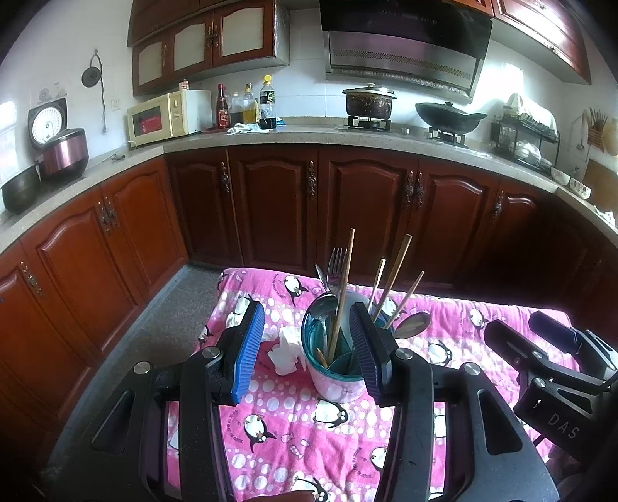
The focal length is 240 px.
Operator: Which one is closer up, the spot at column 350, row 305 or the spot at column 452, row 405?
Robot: spot at column 452, row 405
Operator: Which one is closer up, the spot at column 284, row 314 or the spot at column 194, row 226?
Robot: spot at column 284, row 314
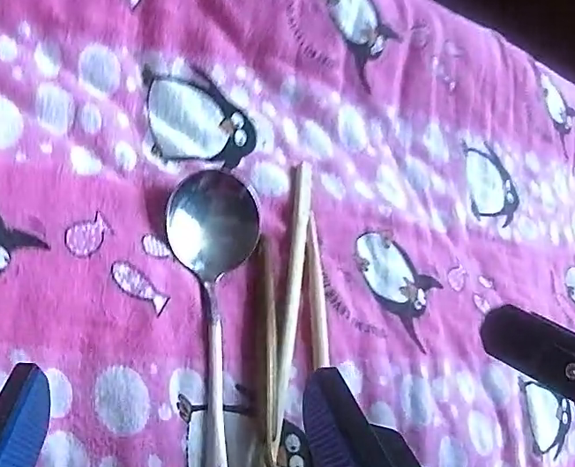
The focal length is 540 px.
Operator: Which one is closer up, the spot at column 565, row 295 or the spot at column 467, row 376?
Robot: spot at column 467, row 376
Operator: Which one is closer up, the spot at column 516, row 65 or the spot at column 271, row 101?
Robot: spot at column 271, row 101
